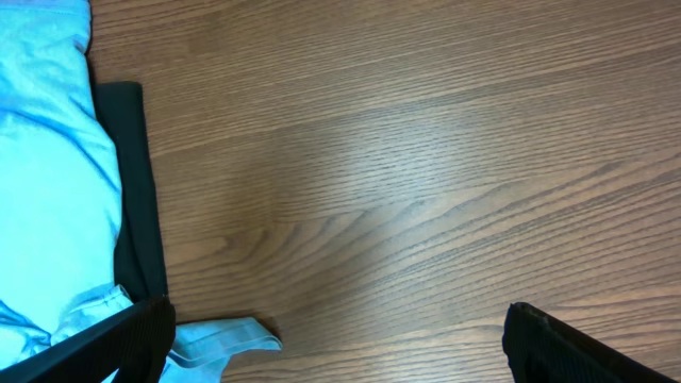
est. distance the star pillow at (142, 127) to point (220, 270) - Star pillow not visible.
